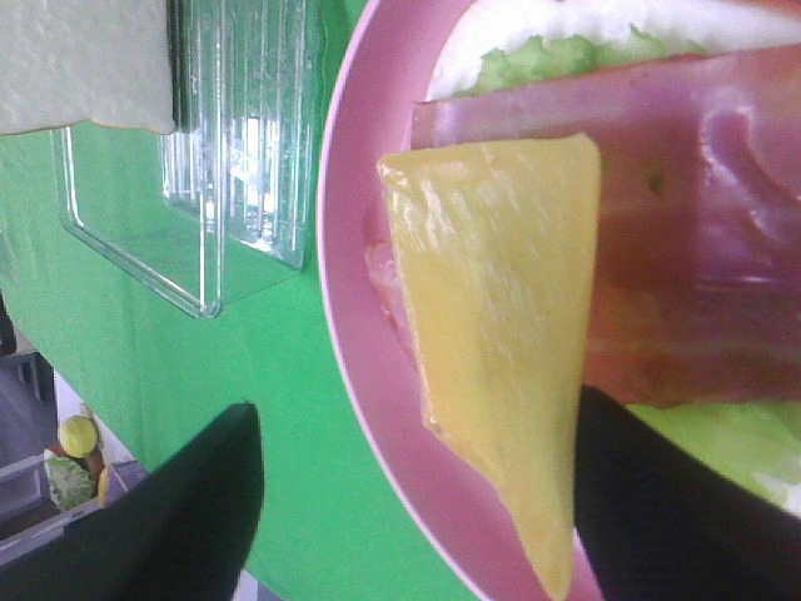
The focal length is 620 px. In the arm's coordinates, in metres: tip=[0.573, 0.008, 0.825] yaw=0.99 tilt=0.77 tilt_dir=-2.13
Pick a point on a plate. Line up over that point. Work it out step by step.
Plate: at (402, 34)
Where the gripper would land: (433, 418)
Offset right in the image ≈ -0.057 m
Offset up in the image ≈ 0.072 m
Image right, in the arm's axes = (cos(yaw), sin(yaw)) = (cos(0.99), sin(0.99)) = (0.549, 0.836)
Image up, in the arm's axes = (-sin(yaw), cos(yaw)) = (-0.836, 0.549)
Move = offset right · image right + offset up · image up = -0.057 · (0.549, 0.836) + 0.072 · (-0.836, 0.549) = (-0.091, -0.008) m
Goal = tip + move = (0.573, 0.008) + (-0.091, -0.008) = (0.482, 0.000) m
Length of the move = √((-0.091)² + (-0.008)²) = 0.091 m
Lined up already (within 0.02 m)? 0.091 ≥ 0.02, so no
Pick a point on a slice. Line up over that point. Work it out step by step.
Slice: at (493, 219)
Where the gripper would land: (433, 418)
Offset right in the image ≈ 0.007 m
Offset up in the image ≈ 0.043 m
Image right, in the arm's axes = (cos(yaw), sin(yaw)) = (cos(0.99), sin(0.99)) = (0.549, 0.836)
Image up, in the arm's axes = (-sin(yaw), cos(yaw)) = (-0.836, 0.549)
Move = offset right · image right + offset up · image up = 0.007 · (0.549, 0.836) + 0.043 · (-0.836, 0.549) = (-0.032, 0.029) m
Goal = tip + move = (0.573, 0.008) + (-0.032, 0.029) = (0.541, 0.037) m
Length of the move = √((-0.032)² + 0.029²) = 0.043 m
Lined up already (within 0.02 m)? 0.043 ≥ 0.02, so no
